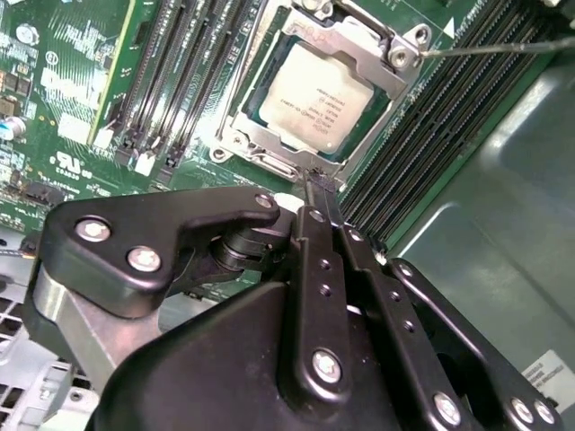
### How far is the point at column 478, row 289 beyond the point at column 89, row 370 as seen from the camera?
8.9 cm

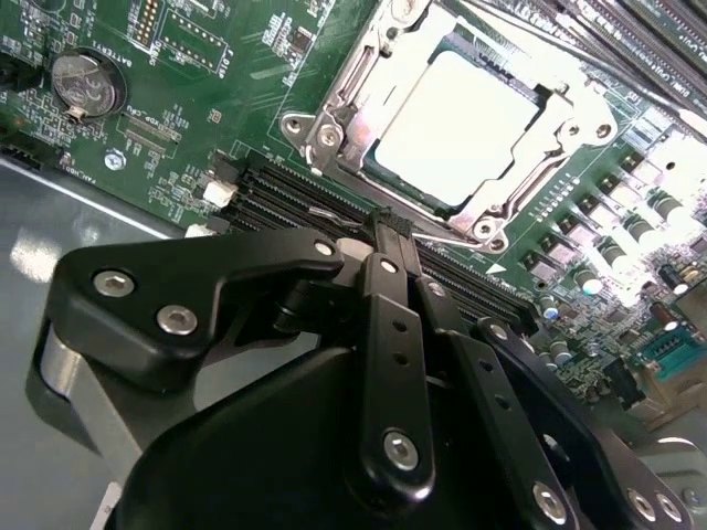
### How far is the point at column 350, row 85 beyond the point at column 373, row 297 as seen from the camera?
4.0 cm

